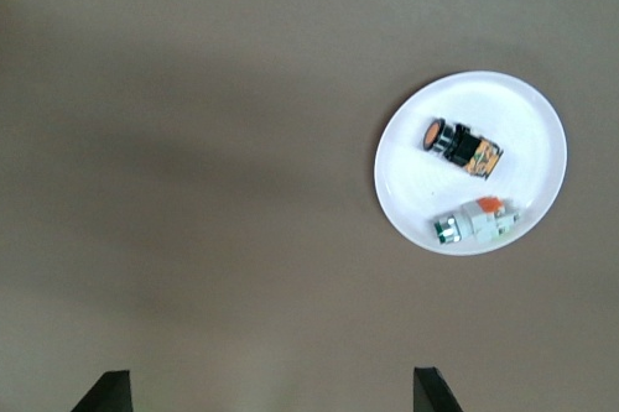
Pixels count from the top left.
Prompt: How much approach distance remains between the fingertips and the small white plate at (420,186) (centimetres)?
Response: 32.9

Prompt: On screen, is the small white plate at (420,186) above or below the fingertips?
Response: above

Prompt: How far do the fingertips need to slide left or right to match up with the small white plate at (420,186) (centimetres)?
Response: right by 13.2

